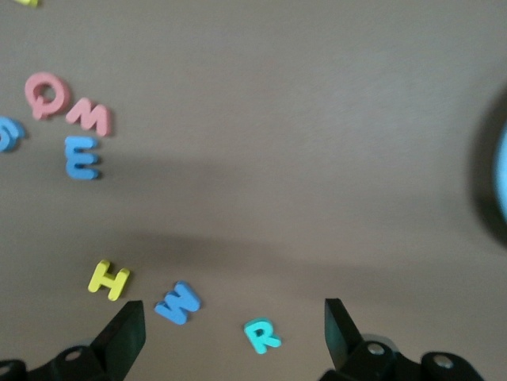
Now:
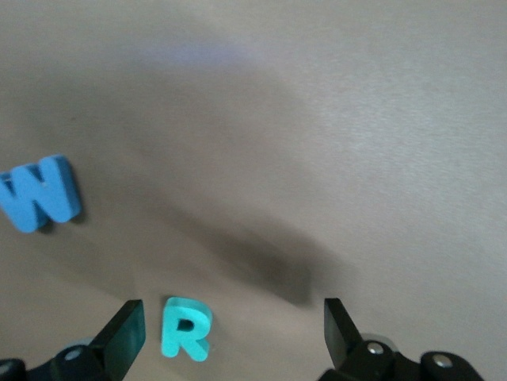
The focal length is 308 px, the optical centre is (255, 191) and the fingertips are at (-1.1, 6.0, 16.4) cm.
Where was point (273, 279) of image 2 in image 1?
[307, 287]
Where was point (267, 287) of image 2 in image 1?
[305, 295]
